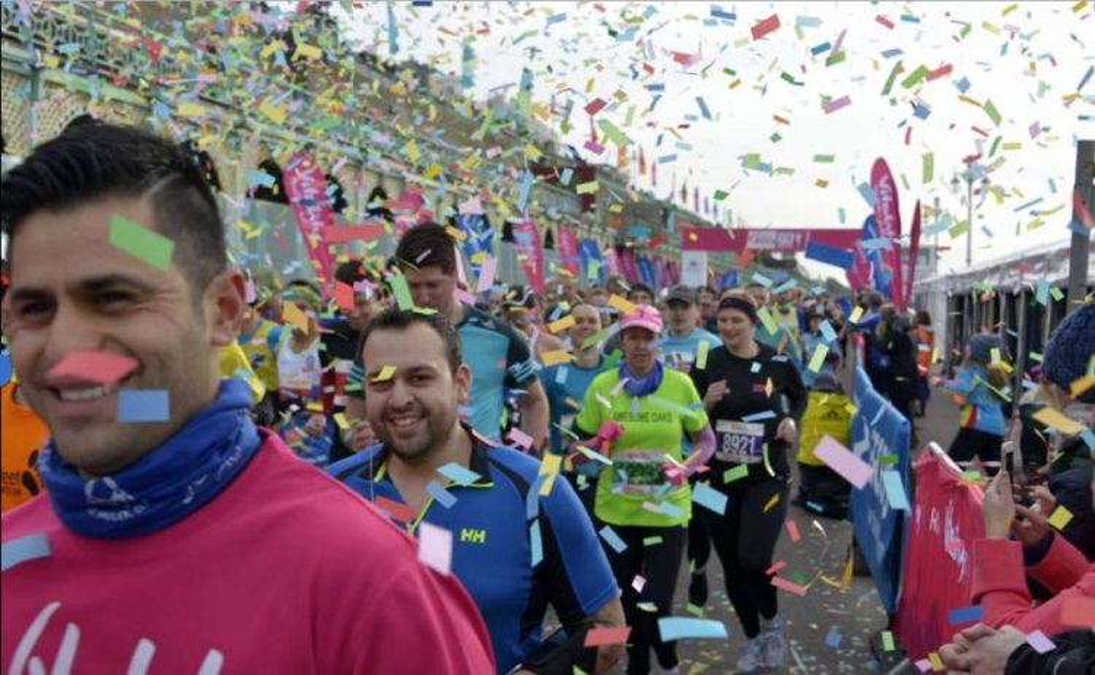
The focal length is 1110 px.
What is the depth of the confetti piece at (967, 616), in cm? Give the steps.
Edge pixels: (947, 619), (982, 612)
Real size: about 11.0 cm
Size in pixels = sqrt((982 - 947)^2 + (619 - 612)^2) = 36 px
Distance = focal length * real size / size in pixels = 1110 * 11.0 / 36 = 339.2 cm
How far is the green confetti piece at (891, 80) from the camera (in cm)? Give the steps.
Edge pixels: (901, 61), (881, 95)
Real size: about 19.8 cm
Size in pixels = sqrt((901 - 881)^2 + (95 - 61)^2) = 39 px
Distance = focal length * real size / size in pixels = 1110 * 19.8 / 39 = 563.5 cm
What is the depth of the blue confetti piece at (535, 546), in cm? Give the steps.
Edge pixels: (534, 519), (537, 565)
Real size: about 12.4 cm
Size in pixels = sqrt((537 - 534)^2 + (565 - 519)^2) = 46 px
Distance = focal length * real size / size in pixels = 1110 * 12.4 / 46 = 299.2 cm
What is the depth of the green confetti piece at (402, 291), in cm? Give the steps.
Edge pixels: (394, 273), (406, 309)
Real size: about 14.4 cm
Size in pixels = sqrt((406 - 394)^2 + (309 - 273)^2) = 38 px
Distance = focal length * real size / size in pixels = 1110 * 14.4 / 38 = 420.6 cm
